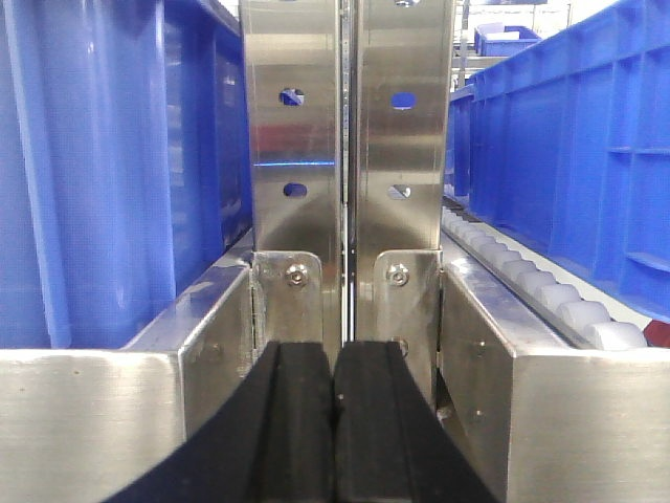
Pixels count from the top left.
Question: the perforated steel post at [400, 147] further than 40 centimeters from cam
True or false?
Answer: false

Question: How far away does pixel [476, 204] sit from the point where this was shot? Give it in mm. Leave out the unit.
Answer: 609

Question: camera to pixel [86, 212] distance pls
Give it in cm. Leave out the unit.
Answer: 21.3

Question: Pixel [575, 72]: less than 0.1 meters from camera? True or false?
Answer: false

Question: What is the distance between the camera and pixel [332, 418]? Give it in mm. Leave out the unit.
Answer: 85

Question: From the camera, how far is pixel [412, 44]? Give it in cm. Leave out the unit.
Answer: 24.9

